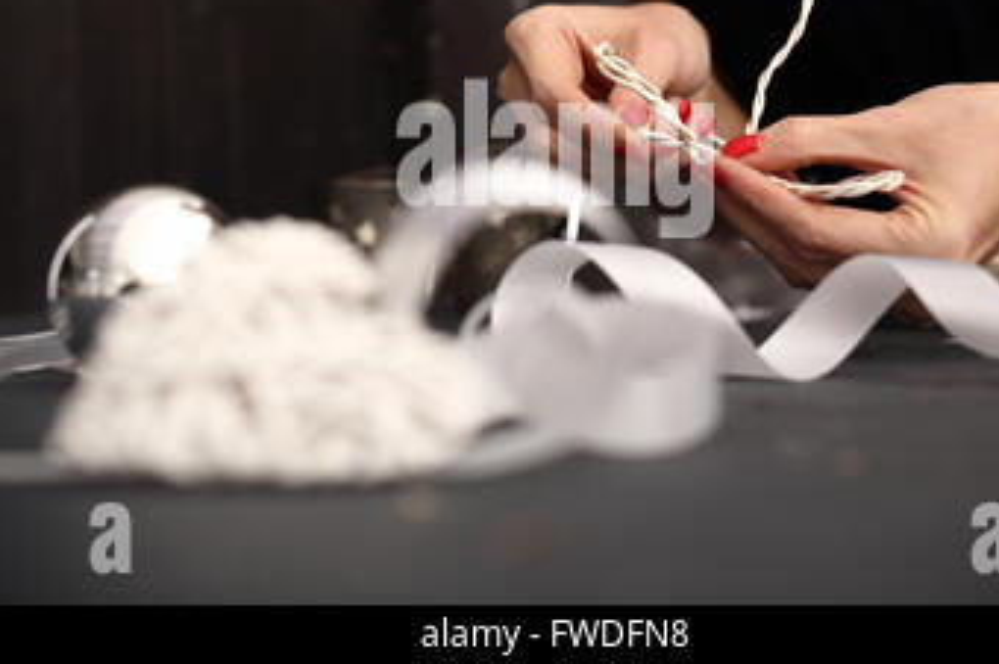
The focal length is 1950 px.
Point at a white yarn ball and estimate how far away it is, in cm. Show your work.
Location: (268, 371)
Endpoints: (80, 380), (480, 368)
Span in the image = √((480 − 80)² + (380 − 368)²) = 400 px
True span ≈ 11.5 cm
Depth = focal length × true span ÷ span in the image = 1950 × 11.5 ÷ 400 = 56.1 cm
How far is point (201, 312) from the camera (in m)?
0.578
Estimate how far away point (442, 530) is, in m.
0.536
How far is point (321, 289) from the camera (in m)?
0.601
